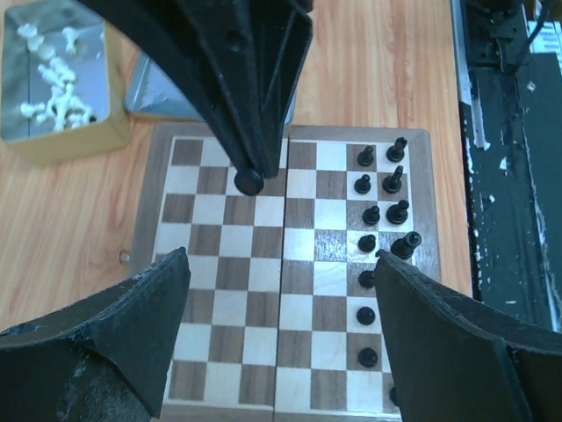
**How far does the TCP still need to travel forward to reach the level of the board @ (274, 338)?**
42 mm

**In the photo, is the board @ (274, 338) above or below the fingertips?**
Below

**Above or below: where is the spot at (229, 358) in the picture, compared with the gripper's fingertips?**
Below

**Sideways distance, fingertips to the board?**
Left by 8 mm

